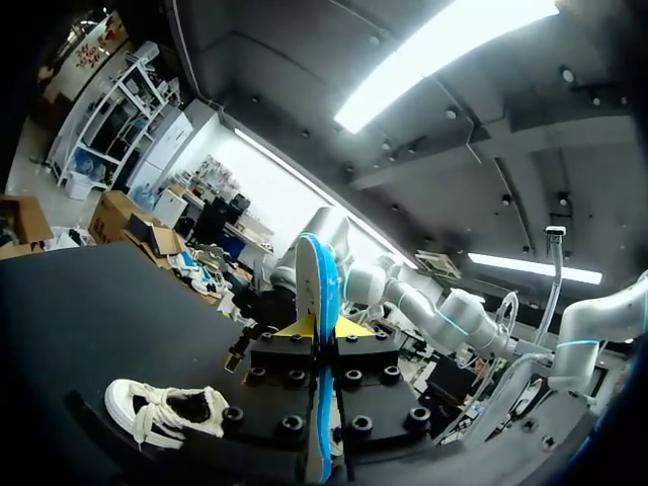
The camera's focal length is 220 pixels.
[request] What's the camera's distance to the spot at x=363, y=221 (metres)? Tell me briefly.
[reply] Estimated at 5.21 m.
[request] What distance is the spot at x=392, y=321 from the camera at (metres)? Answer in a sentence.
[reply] That's 5.34 m.
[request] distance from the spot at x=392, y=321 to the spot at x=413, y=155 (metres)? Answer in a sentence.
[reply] I get 4.37 m.
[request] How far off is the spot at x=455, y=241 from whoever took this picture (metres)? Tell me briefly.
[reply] Close to 4.65 m.
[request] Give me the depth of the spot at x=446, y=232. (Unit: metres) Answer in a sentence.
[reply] The camera is 4.60 m from the spot at x=446, y=232.
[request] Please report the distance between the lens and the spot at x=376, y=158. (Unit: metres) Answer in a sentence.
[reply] It's roughly 3.87 m from the lens.
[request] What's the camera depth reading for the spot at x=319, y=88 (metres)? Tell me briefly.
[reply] 2.91 m.
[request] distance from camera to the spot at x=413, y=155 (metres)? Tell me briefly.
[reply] 2.79 m, roughly.
